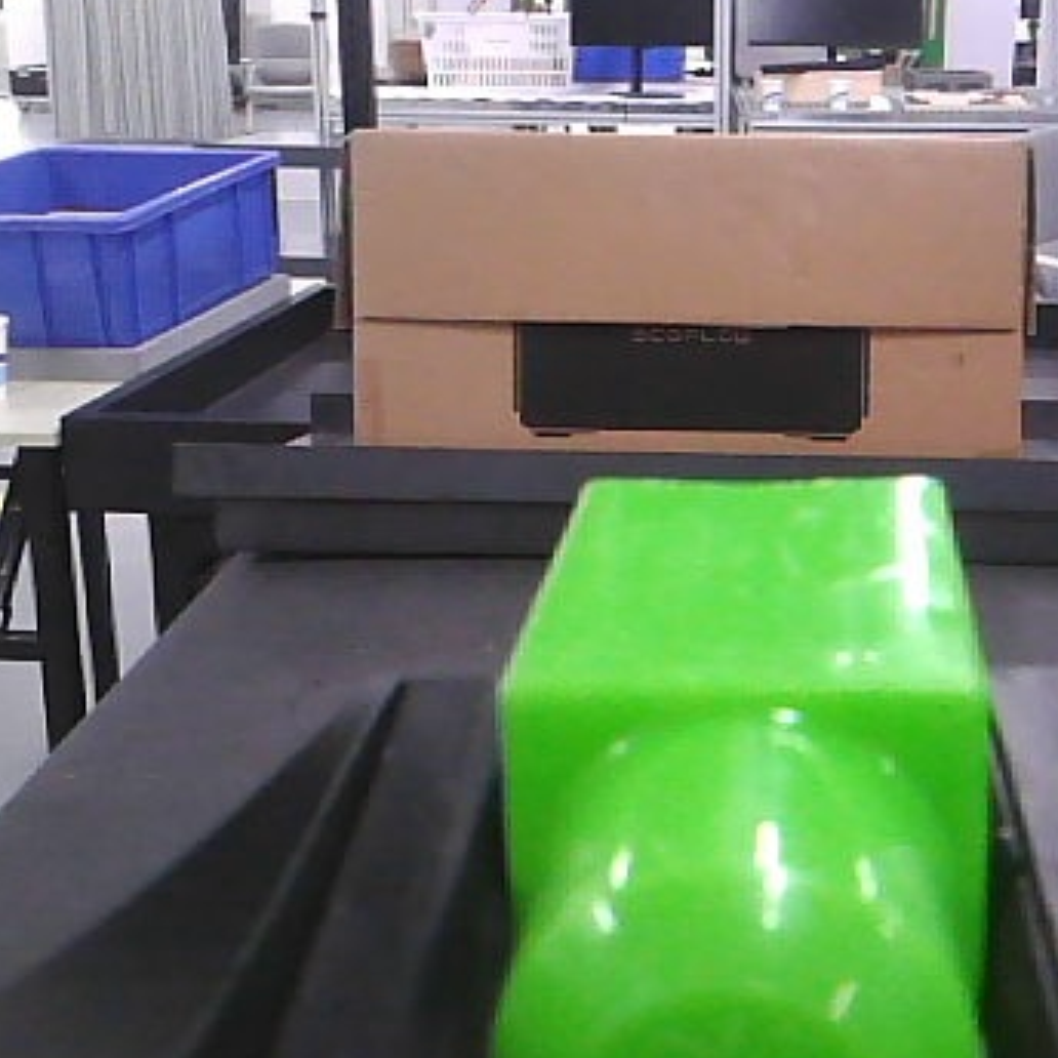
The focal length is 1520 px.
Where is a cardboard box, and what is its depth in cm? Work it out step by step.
Pixel: (687, 284)
Edge pixels: (356, 289), (1033, 297)
Size in the image = √((1033 − 356)² + (297 − 289)²) = 677 px
Physical size ≈ 44.1 cm
Depth = focal length × physical size / size in the image = 1520 × 44.1 / 677 = 99.0 cm
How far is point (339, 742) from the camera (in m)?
0.10
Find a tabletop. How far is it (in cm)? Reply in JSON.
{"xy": [38, 407], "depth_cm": 145.9}
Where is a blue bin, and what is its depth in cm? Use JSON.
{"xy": [56, 241], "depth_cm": 151.5}
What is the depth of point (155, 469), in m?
1.39
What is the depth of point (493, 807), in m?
0.09
